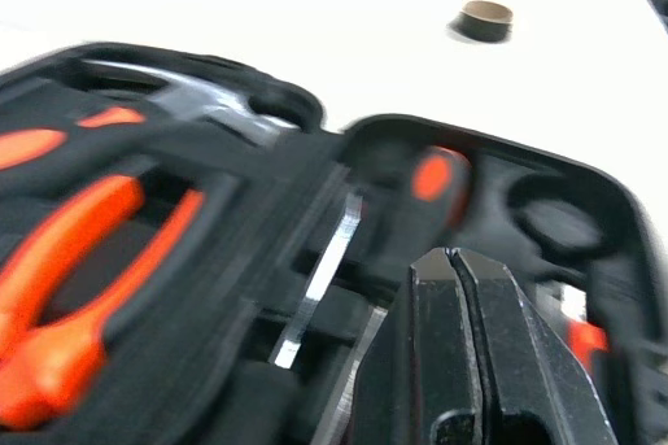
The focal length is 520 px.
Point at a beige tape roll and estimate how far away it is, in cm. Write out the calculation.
Pixel: (481, 20)
Edges: (458, 17), (510, 25)
Apparent span = sqrt((510 - 458)^2 + (25 - 17)^2) = 53 px
True span: about 4.2 cm
Depth = focal length * true span / apparent span = 520 * 4.2 / 53 = 41.2 cm
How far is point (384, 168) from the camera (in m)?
0.225
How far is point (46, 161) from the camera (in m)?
0.173
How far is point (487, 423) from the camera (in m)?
0.059
